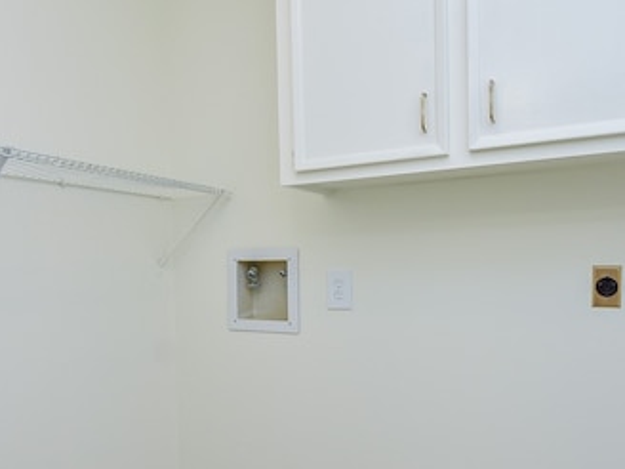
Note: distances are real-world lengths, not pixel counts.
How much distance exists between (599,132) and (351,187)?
74cm

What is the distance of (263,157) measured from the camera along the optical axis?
1.92 m

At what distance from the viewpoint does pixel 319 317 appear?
1776 millimetres

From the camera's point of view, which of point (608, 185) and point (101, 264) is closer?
point (608, 185)

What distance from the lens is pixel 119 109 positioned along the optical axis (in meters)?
1.92

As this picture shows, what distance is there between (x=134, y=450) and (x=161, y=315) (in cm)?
50

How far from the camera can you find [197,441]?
1.99m

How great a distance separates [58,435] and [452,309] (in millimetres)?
1284

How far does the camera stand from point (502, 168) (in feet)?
4.41

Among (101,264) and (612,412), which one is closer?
(612,412)

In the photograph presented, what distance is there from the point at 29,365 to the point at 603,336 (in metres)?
1.64

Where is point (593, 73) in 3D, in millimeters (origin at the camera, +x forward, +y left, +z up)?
(1170, -618, 348)

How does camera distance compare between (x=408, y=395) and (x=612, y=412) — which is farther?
(x=408, y=395)

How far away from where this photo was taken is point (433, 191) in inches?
63.6

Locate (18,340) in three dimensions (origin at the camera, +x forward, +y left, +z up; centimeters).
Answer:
(152, 85, -31)

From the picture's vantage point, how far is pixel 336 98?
147 centimetres

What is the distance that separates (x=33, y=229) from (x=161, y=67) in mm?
847

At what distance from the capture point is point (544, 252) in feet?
4.79

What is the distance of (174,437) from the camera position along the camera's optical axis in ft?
6.65

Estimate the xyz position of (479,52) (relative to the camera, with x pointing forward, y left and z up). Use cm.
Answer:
(128, -40, 43)

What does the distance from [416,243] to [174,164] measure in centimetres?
102
